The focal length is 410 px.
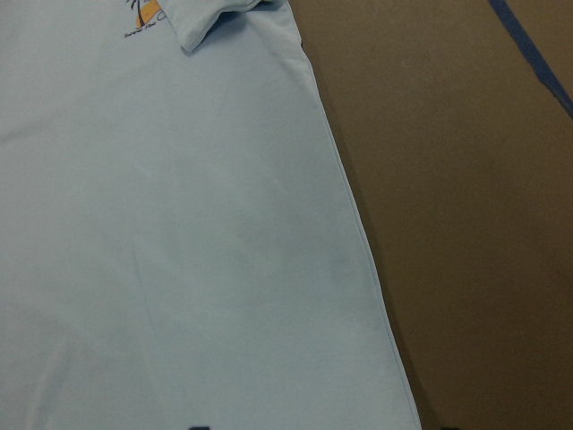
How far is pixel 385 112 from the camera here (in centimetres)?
32.0

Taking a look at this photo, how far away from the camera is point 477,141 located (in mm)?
290

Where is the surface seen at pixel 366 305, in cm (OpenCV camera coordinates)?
(5.5, 6.4, 28.6)

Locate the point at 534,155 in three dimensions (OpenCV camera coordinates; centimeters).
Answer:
(16.4, -3.9, 27.4)

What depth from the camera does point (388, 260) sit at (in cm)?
29.0

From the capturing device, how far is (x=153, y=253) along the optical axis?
0.36m

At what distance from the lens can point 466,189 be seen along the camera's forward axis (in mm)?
284

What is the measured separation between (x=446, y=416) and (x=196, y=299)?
0.641 feet

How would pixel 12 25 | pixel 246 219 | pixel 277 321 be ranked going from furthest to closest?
pixel 12 25
pixel 246 219
pixel 277 321

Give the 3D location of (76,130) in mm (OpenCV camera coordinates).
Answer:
(-222, -88, 435)

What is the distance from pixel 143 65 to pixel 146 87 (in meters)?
0.03

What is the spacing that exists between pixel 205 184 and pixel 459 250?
209 millimetres

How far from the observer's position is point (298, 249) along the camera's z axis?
313mm

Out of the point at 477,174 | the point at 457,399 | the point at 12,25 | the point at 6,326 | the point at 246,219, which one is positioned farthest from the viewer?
the point at 12,25

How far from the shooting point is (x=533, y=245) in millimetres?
261

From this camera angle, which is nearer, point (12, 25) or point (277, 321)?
point (277, 321)

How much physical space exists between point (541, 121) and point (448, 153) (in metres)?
0.06

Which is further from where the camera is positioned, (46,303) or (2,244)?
(2,244)

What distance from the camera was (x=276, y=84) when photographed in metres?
0.36

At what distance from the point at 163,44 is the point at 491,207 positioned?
34.6 centimetres

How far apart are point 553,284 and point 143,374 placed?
11.83 inches

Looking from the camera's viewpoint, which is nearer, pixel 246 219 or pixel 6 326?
pixel 246 219

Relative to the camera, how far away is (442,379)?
0.848 ft
